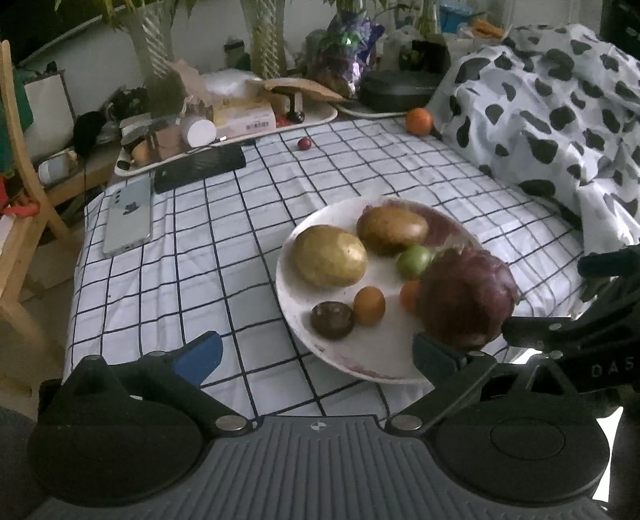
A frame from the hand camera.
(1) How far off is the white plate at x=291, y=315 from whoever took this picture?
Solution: 22.2 centimetres
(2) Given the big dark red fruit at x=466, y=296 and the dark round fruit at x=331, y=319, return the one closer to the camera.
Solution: the big dark red fruit
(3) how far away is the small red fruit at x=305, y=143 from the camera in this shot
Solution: 43.4 centimetres
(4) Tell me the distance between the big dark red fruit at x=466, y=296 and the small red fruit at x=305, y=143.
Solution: 35.1 centimetres
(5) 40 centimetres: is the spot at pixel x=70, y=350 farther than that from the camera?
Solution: no
